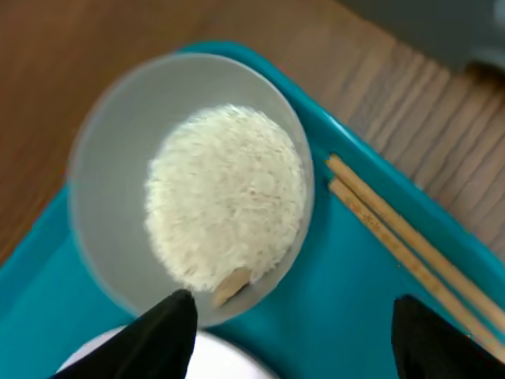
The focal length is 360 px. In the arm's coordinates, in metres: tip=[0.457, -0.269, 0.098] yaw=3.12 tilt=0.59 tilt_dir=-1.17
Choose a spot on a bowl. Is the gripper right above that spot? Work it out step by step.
Bowl: at (188, 82)
Going straight down, the gripper lands at: (339, 263)
Offset right in the image ≈ -0.064 m
Offset up in the image ≈ 0.085 m
Image right, in the arm's axes = (cos(yaw), sin(yaw)) = (cos(3.12), sin(3.12)) = (-1.000, 0.022)
Image up, in the arm's axes = (-sin(yaw), cos(yaw)) = (-0.022, -1.000)
Move = offset right · image right + offset up · image up = -0.064 · (-1.000, 0.022) + 0.085 · (-0.022, -1.000) = (0.062, -0.086) m
New position = tip + move = (0.457, -0.269) + (0.062, -0.086) = (0.519, -0.355) m
Distance to move = √(0.062² + (-0.086)²) = 0.106 m
Lined up (within 0.02 m)? 0.106 ≥ 0.02, so no
